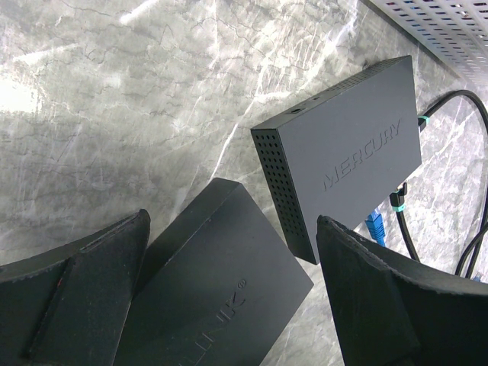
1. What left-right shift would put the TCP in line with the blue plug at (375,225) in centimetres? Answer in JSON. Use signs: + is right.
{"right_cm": 11.9}
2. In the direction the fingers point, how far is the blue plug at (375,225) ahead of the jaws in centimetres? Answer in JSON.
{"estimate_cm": 5.6}
